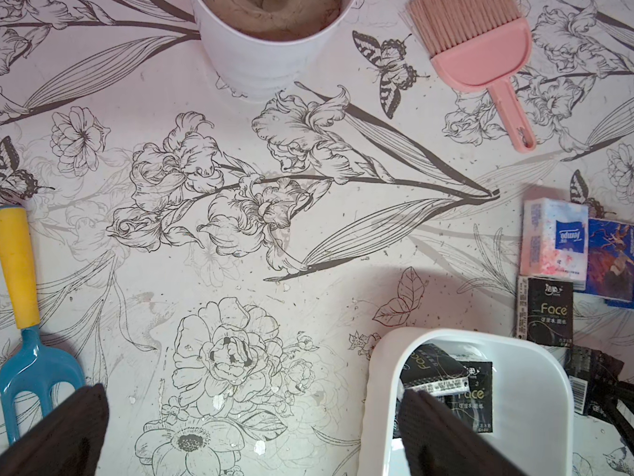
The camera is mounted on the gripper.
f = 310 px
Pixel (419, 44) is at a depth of 37.4 centimeters.
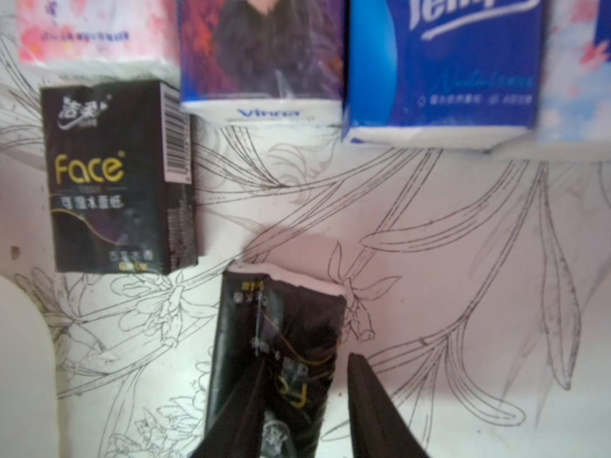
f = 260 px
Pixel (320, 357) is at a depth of 8.4 centimeters.
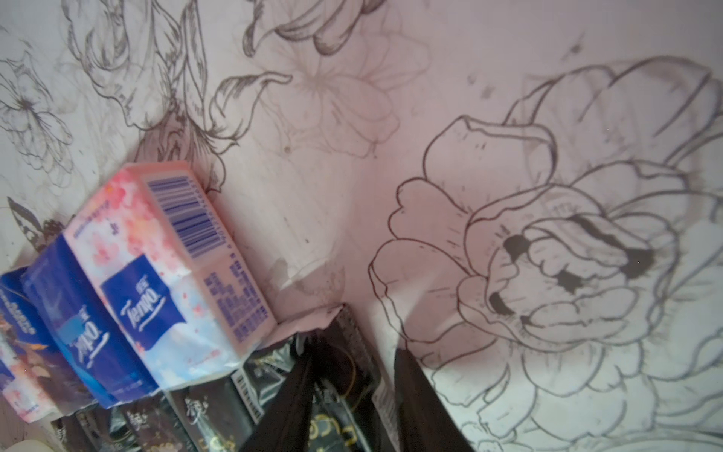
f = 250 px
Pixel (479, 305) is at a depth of 8.4 centimeters.
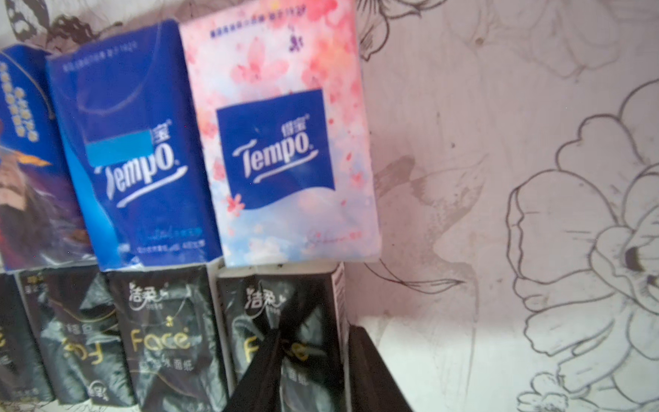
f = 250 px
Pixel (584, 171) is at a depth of 9.0 centimeters.
